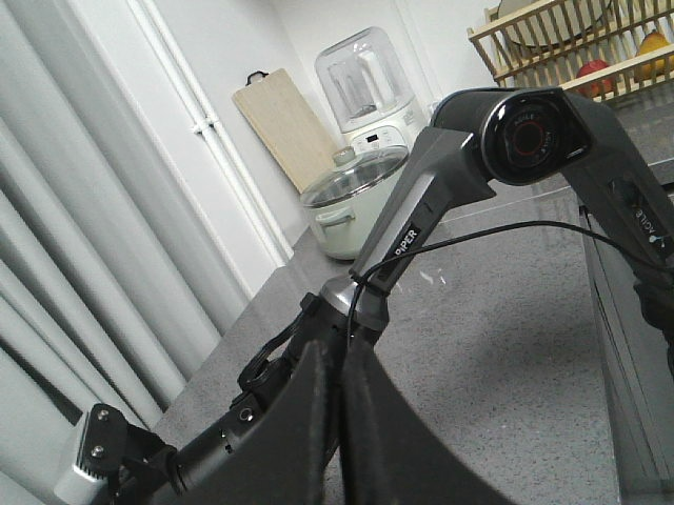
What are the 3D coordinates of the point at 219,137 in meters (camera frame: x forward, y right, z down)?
(1.047, -0.237, -0.190)

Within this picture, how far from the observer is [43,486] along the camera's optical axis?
644mm

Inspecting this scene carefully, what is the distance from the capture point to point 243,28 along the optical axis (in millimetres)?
1227

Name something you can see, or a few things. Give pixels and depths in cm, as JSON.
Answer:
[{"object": "rice cooker", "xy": [353, 200], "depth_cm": 88.5}, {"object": "cutting board", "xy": [285, 125], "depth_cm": 124.2}]

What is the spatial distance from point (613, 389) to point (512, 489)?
137mm

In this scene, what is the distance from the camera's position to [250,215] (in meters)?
1.078

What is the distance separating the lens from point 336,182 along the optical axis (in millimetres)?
953

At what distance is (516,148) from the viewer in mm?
332

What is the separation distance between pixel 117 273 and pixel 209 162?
0.999 feet

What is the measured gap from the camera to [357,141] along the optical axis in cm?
125.0

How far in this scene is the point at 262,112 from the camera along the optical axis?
3.903 feet

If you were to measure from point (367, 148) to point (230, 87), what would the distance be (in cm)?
34.1

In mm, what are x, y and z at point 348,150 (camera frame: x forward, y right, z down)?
(961, 20, -150)

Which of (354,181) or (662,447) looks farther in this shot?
(354,181)

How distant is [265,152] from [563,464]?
907 millimetres

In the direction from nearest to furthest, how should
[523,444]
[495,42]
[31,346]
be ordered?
[523,444], [31,346], [495,42]

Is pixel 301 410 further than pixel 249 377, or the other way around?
pixel 249 377

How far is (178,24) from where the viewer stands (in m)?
1.029
